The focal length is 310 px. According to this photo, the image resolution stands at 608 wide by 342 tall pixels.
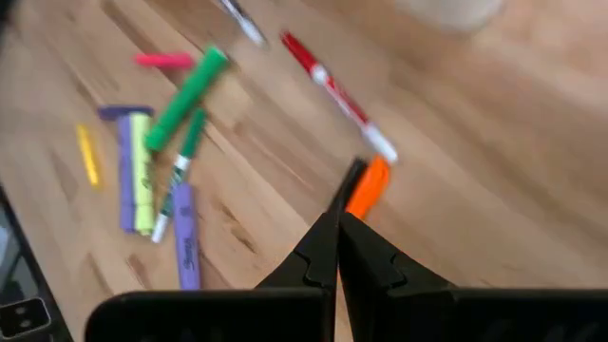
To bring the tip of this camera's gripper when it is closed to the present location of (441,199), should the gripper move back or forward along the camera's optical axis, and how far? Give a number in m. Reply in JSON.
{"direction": "forward", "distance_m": 0.087}

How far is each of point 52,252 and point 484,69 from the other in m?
0.516

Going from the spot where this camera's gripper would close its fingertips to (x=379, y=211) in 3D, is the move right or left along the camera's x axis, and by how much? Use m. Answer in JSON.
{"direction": "right", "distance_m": 0.038}

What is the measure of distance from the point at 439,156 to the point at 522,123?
0.049m

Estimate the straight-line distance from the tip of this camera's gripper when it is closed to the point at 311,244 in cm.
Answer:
3.2

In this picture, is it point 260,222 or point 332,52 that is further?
point 260,222

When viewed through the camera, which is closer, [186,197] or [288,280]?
[288,280]

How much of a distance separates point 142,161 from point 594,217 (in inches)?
14.00

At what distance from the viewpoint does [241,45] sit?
0.904 feet

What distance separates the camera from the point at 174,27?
1.041 ft

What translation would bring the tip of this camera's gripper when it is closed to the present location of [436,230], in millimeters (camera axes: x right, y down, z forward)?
(71, 19, 87)

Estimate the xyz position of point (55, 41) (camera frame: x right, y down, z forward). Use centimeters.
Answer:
(-35.3, -18.0, 42.2)

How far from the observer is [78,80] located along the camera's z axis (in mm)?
392

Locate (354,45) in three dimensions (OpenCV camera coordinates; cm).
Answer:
(3.4, -9.4, 22.8)

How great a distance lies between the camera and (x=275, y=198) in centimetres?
25.1

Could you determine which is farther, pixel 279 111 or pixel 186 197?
pixel 186 197

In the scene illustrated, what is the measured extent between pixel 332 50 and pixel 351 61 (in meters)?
0.018

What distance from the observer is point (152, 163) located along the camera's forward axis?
12.59 inches

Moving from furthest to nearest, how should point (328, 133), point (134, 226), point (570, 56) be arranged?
point (134, 226)
point (328, 133)
point (570, 56)

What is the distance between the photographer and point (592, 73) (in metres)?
0.166

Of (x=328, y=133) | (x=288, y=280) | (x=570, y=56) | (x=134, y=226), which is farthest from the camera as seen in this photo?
(x=134, y=226)

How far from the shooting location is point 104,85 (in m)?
0.365

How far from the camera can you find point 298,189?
242 millimetres

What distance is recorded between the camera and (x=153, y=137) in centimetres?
30.6

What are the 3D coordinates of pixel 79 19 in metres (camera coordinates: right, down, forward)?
(-0.302, -0.199, 0.399)

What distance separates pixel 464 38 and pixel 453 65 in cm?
1.8

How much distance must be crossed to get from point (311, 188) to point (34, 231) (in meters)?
0.425
